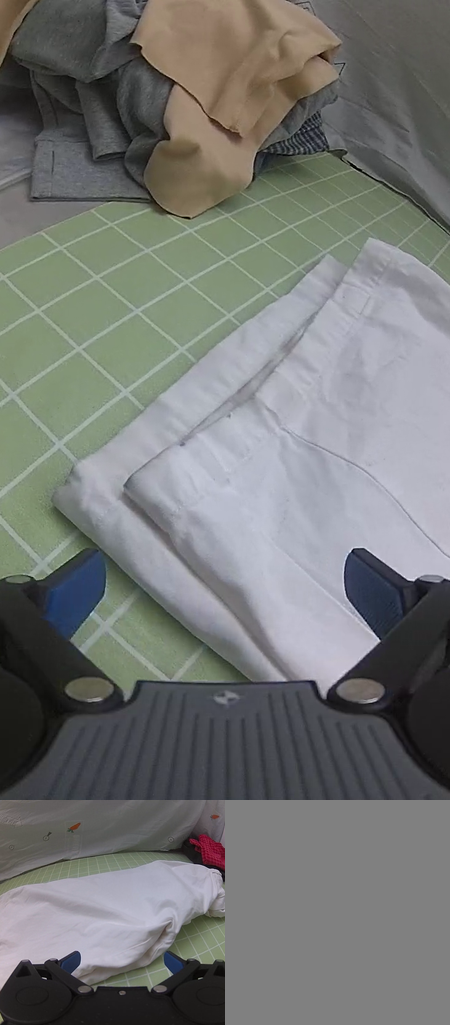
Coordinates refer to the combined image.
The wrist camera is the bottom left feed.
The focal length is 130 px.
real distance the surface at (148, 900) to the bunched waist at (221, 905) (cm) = 20
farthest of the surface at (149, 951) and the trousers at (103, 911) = trousers at (103, 911)
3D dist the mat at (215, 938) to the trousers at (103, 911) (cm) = 28
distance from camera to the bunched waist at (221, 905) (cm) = 24
